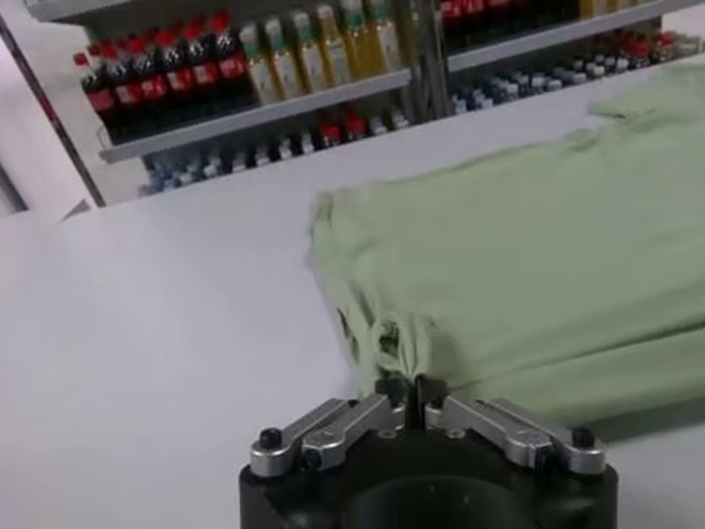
Work out how far pixel [356, 92] is from the camera's viewpoint.
Somewhere near 1.329 m.
I'd like the distance from the camera to pixel [628, 268].
The camera is 0.297 m from pixel [628, 268].
is the camera less than 2 m away from pixel [521, 86]
(yes/no)
yes
